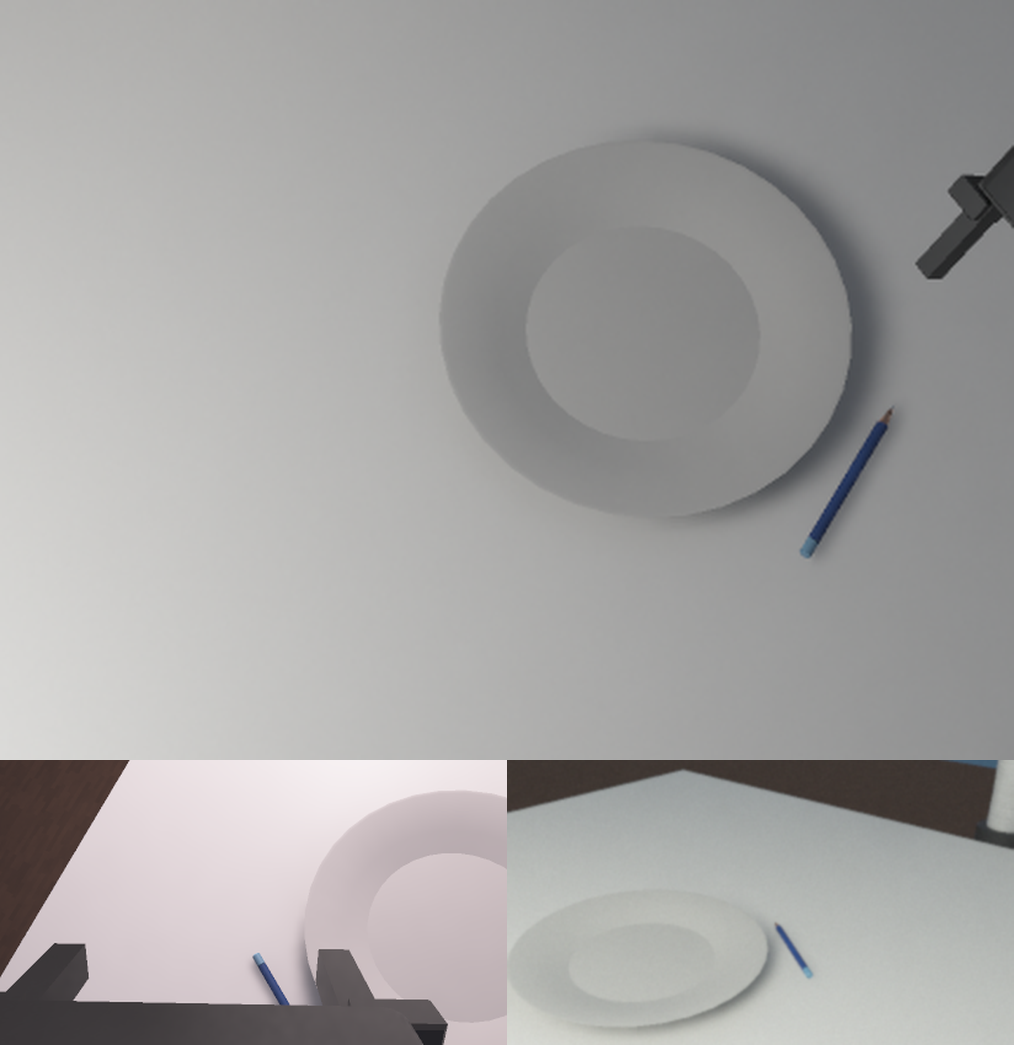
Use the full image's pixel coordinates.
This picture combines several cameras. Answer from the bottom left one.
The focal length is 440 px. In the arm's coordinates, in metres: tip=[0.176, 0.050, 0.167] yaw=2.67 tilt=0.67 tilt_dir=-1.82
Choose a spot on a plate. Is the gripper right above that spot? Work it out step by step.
Plate: pixel (485, 933)
Going straight down, the gripper lands at: (272, 1016)
Error right in the picture ≈ 0.179 m
Error up in the picture ≈ 0.069 m
Picture right, in the arm's axes = (cos(yaw), sin(yaw)) = (cos(2.67), sin(2.67)) = (-0.891, 0.454)
Picture up, in the arm's axes = (-sin(yaw), cos(yaw)) = (-0.454, -0.891)
Move = error right × picture right + error up × picture up = 0.179 × (-0.891, 0.454) + 0.069 × (-0.454, -0.891) = (-0.191, 0.020) m
New position = tip + move = (0.176, 0.050) + (-0.191, 0.020) = (-0.015, 0.070) m
Length of the move = √((-0.191)² + 0.020²) = 0.192 m
Lined up (within 0.02 m)? 0.192 ≥ 0.02, so no
